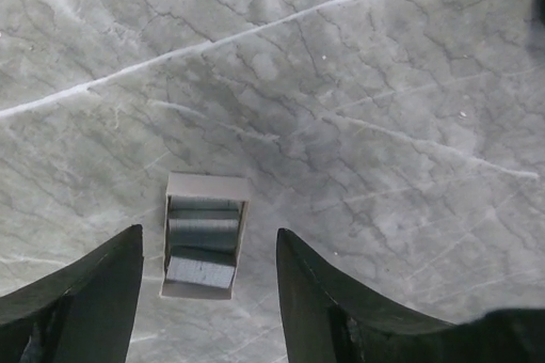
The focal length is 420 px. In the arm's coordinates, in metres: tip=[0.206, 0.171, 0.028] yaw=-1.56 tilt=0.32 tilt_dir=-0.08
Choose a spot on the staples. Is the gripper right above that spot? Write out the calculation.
Staples: at (205, 250)
Where the gripper would land: (207, 222)
Gap right in the image ≈ -0.001 m
Gap up in the image ≈ -0.016 m
Image right, in the arm's axes = (cos(yaw), sin(yaw)) = (cos(-1.56), sin(-1.56)) = (0.011, -1.000)
Image up, in the arm's axes = (-sin(yaw), cos(yaw)) = (1.000, 0.011)
Move = gap right × image right + gap up × image up = -0.001 × (0.011, -1.000) + (-0.016) × (1.000, 0.011) = (-0.016, 0.001) m
New position = tip + move = (0.206, 0.171) + (-0.016, 0.001) = (0.190, 0.172) m
Distance to move = √((-0.016)² + 0.001²) = 0.016 m
Lined up (within 0.02 m)? 0.016 < 0.02, so yes
